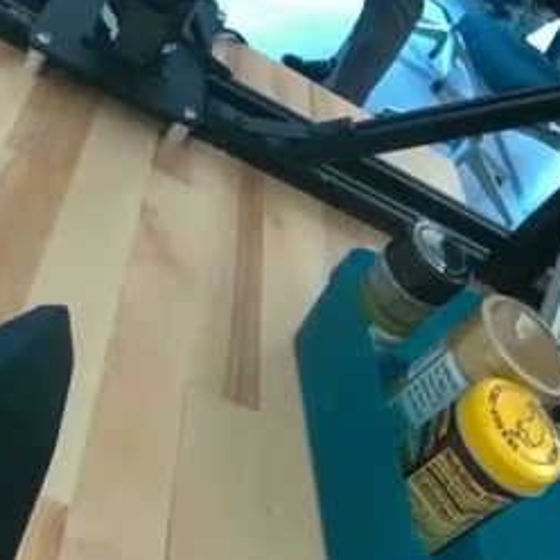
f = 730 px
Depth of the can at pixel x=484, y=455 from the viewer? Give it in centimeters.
29.9cm

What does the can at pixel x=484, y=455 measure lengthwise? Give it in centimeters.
7.0cm

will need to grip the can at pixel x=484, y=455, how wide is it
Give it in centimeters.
4.5cm

